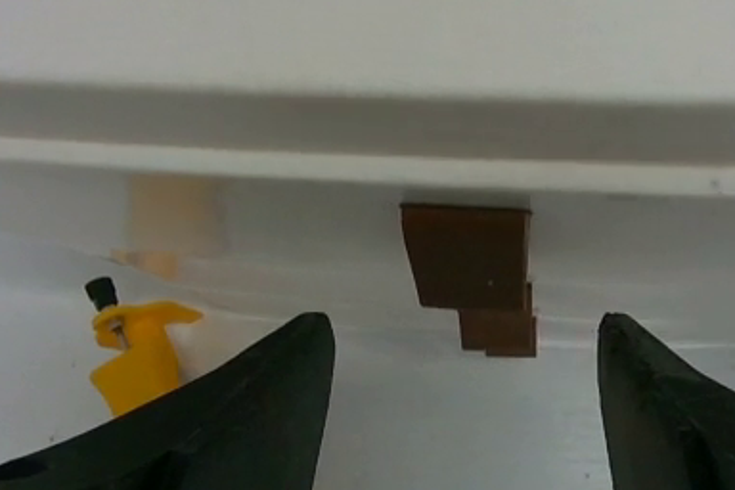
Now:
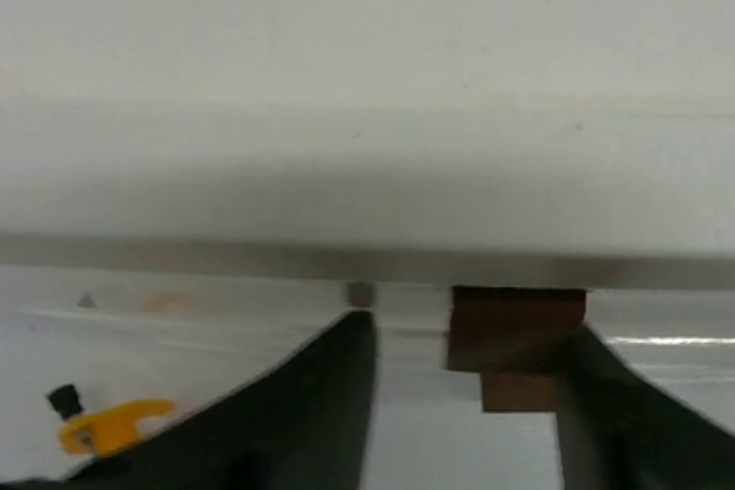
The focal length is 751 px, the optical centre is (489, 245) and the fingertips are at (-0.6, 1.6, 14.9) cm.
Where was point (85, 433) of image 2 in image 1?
[117, 322]
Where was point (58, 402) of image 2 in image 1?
[94, 292]
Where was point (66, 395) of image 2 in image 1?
[102, 286]
